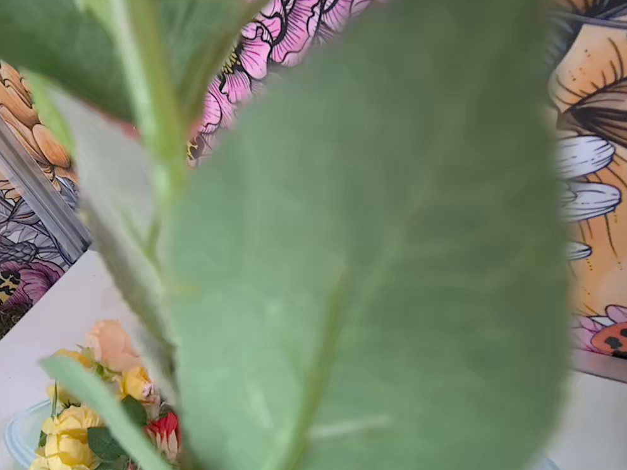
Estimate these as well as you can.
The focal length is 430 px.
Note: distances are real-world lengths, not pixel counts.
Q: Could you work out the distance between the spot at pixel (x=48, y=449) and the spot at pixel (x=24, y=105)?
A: 17.3 inches
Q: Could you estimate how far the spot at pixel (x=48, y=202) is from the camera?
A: 27.8 inches
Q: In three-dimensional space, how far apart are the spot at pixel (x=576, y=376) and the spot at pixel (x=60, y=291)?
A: 27.5 inches
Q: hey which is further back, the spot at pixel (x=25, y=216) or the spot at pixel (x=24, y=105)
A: the spot at pixel (x=25, y=216)
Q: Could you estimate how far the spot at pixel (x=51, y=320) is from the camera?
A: 23.9 inches
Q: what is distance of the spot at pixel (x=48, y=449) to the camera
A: 14.3 inches
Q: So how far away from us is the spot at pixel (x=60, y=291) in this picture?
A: 25.7 inches
